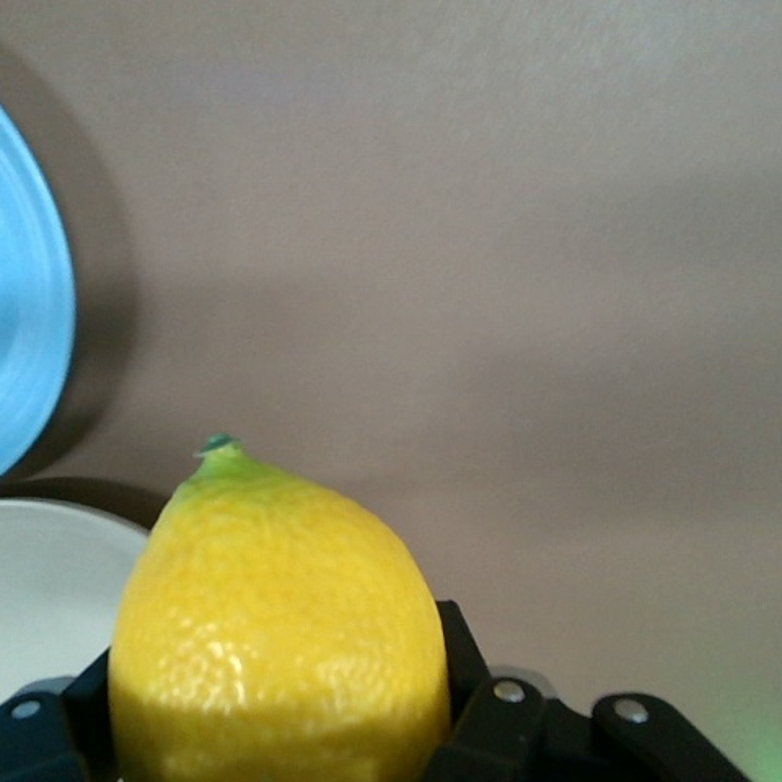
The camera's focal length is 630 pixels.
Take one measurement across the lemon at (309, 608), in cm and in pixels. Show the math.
Real size ≈ 6.2 cm
Endpoints: (119, 608), (435, 608)
Size in the image = 435 - 119 = 316 px
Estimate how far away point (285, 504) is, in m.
0.125
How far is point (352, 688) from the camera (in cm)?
10.3
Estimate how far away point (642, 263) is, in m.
0.230
